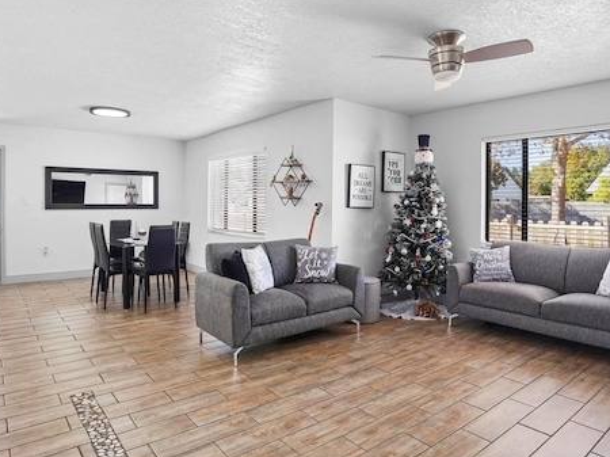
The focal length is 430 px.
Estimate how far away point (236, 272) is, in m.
3.920
